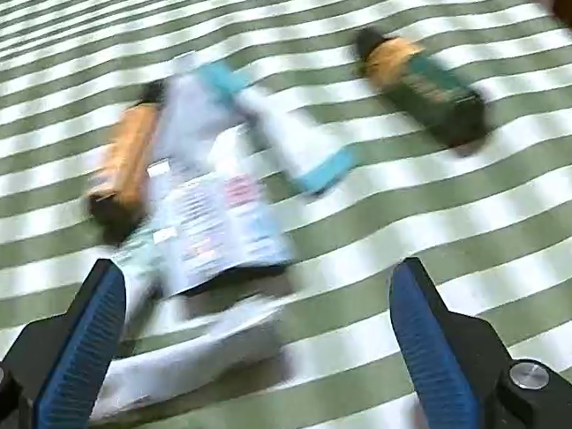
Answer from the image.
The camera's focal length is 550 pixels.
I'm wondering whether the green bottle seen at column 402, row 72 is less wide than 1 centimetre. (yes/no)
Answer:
No
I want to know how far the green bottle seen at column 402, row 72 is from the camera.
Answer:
21.5 centimetres
